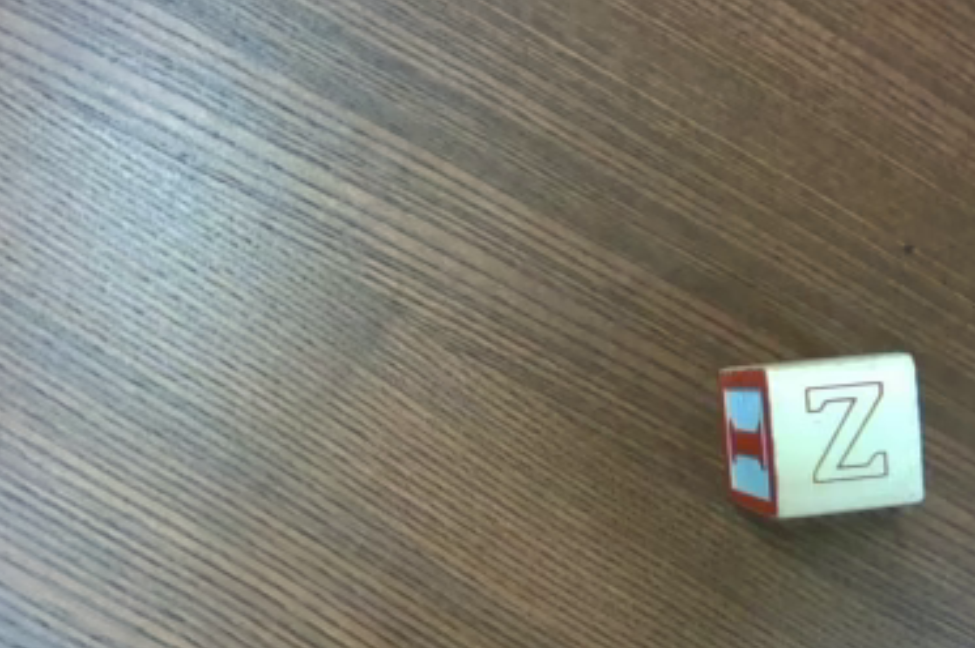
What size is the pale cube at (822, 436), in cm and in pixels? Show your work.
True span ~ 3.7 cm
Edges: (728, 445), (918, 428)
Span in pixels = sqrt((918 - 728)**2 + (445 - 428)**2) = 191 px
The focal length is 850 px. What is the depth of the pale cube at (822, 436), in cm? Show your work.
Depth = focal length * true span / span in pixels = 850 * 3.7 / 191 = 16.5 cm
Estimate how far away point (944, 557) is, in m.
0.199
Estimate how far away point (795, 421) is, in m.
0.163
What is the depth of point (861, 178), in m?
0.194
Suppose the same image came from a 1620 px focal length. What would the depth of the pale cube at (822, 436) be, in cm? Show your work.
Depth = focal length * true span / span in pixels = 1620 * 3.7 / 191 = 31.4 cm
